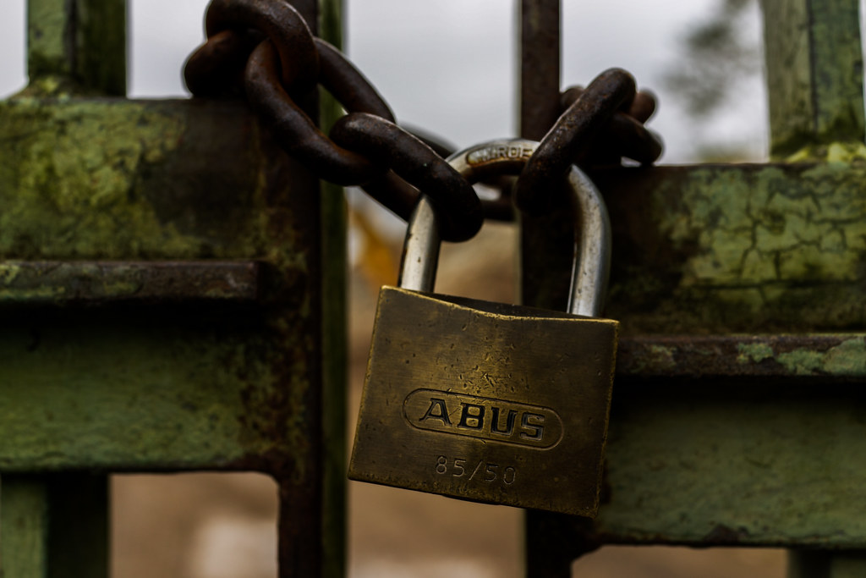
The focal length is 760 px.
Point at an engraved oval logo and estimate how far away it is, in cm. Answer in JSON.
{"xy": [482, 419], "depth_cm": 15.5}
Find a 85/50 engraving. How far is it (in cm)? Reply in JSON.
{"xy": [475, 470], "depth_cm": 15.4}
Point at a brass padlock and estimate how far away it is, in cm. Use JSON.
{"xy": [492, 373], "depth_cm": 15.7}
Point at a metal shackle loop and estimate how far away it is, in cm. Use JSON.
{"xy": [513, 165], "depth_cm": 16.5}
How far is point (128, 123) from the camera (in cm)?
18.4
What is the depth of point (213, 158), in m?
0.184
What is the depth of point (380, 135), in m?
0.153
